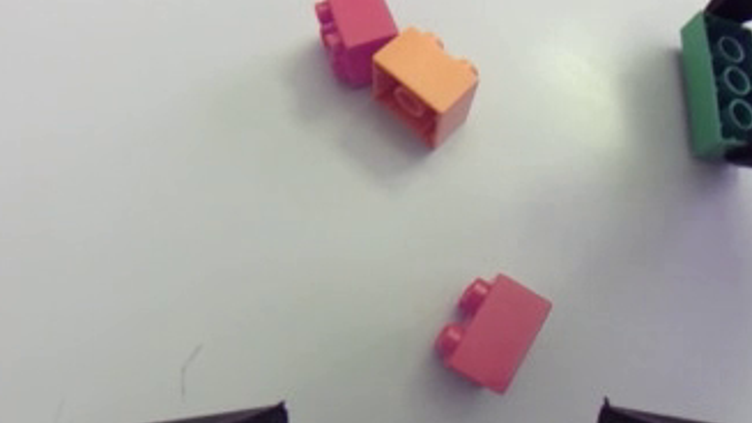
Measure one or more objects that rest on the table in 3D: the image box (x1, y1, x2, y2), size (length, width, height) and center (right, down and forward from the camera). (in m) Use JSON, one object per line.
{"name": "red toy brick", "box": [437, 274, 552, 393], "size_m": [0.031, 0.024, 0.031], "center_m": [0.034, 0.038, 0.160]}
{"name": "orange toy brick", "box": [373, 28, 478, 147], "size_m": [0.034, 0.023, 0.031], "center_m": [0.017, -0.042, 0.182]}

